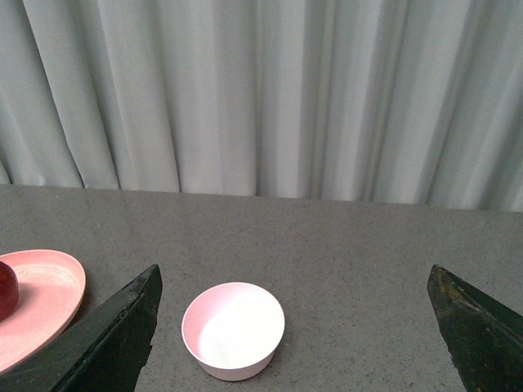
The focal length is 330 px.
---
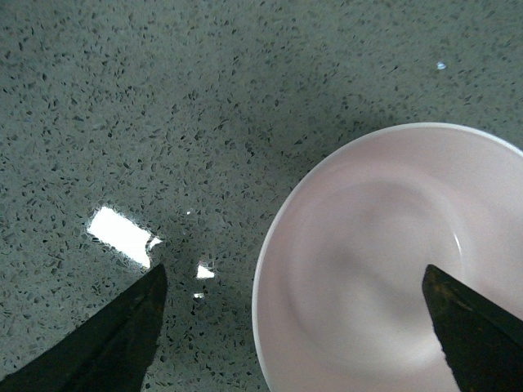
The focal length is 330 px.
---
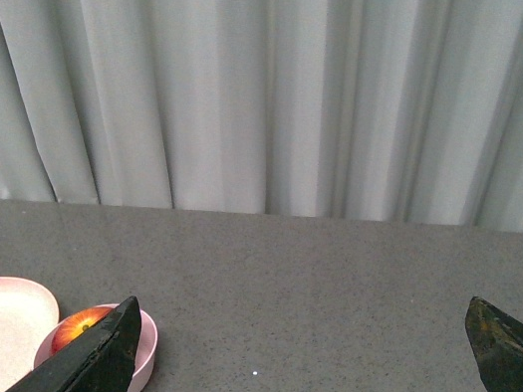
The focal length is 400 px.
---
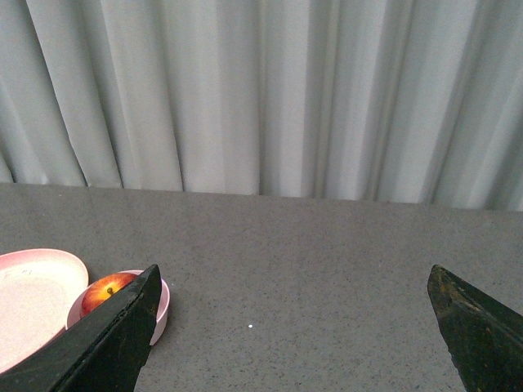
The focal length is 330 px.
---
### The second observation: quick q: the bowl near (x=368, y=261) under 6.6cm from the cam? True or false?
False

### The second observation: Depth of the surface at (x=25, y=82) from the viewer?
Looks like 13.7cm.

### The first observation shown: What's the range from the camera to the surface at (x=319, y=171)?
Somewhere near 73.5cm.

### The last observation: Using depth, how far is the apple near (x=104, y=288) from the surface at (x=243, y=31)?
Just about 46.4cm.

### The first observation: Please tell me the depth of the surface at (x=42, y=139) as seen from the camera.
69.5cm.

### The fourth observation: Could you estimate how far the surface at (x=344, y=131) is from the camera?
Roughly 66.7cm.

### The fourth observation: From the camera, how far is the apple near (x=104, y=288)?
Somewhere near 39.8cm.

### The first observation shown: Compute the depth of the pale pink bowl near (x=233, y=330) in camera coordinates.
That's 42.7cm.

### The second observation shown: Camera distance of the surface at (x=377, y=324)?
14.3cm.

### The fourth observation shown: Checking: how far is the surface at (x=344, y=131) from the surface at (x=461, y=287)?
The distance is about 61.4cm.

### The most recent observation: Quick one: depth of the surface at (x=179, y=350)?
I'd estimate 39.8cm.

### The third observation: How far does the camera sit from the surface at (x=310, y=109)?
I'd say 64.4cm.

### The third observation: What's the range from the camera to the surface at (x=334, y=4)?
It's 57.2cm away.

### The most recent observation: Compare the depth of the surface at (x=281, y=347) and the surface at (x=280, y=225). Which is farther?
The surface at (x=280, y=225) is the farther one.

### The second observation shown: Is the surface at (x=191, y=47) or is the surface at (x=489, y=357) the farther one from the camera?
It's the surface at (x=191, y=47).

